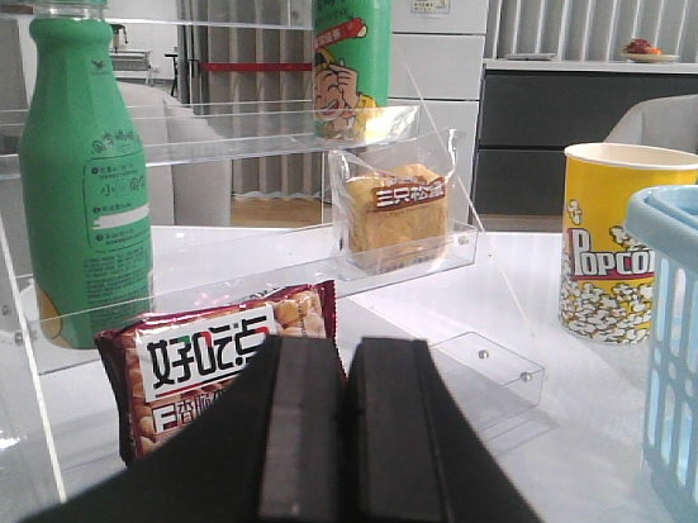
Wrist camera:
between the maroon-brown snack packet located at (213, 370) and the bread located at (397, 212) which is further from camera the bread
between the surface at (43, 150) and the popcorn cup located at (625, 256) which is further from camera the popcorn cup located at (625, 256)
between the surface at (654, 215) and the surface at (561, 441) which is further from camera the surface at (561, 441)
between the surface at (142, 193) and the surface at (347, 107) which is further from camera the surface at (347, 107)
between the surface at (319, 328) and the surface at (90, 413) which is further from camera the surface at (90, 413)
